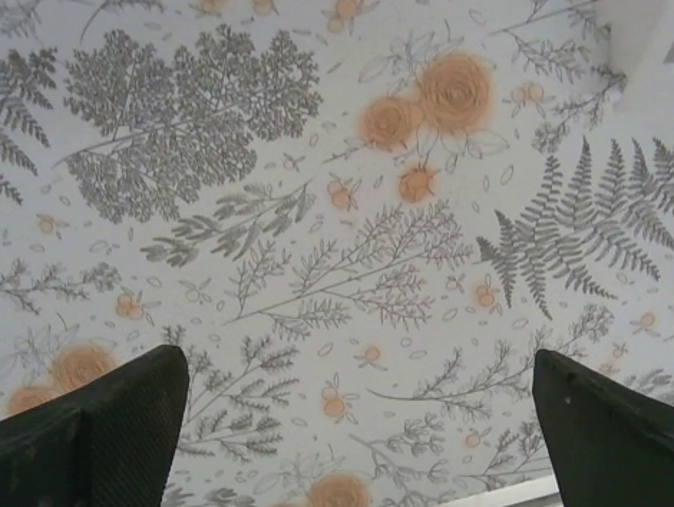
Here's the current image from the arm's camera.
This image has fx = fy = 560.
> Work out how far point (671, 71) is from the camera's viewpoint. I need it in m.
0.289 metres
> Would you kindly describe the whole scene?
A light surface with a botanical print of grey ferns, leafy sprigs and orange blooms fills most of the view. Two dark gripper fingers reach in from the lower left and lower right. Part of a plain white object shows in the upper right corner, and a pale strip runs along the bottom edge towards the right.
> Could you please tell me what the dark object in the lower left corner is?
It is one of the gripper's fingers.
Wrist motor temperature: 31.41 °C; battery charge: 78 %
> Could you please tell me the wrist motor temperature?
The wrist motor temperature is 31.41 °C.
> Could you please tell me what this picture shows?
The picture shows a pale surface printed with grey plants and orange flowers, seen between two dark gripper fingers.
